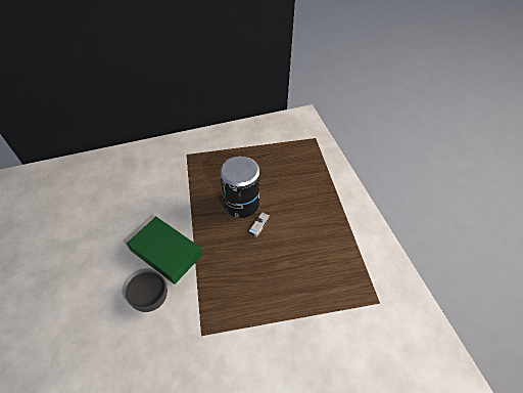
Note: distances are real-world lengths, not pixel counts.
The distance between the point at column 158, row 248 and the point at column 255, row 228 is 185 millimetres.
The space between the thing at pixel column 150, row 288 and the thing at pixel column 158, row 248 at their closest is 6 millimetres.
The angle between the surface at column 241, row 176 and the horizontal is 0 deg.
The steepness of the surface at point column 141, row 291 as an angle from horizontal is 0 deg.
